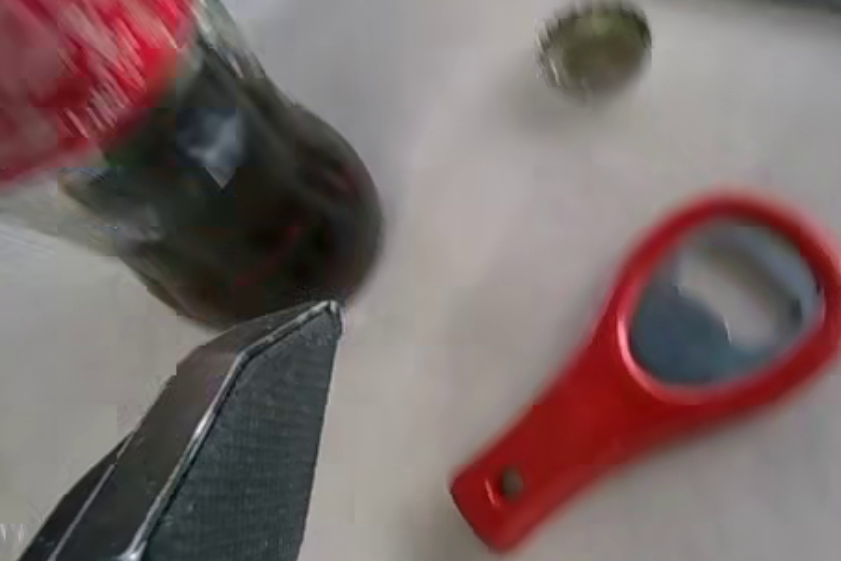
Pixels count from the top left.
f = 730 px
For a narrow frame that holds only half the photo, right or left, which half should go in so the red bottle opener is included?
right
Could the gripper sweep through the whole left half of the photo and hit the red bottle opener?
no
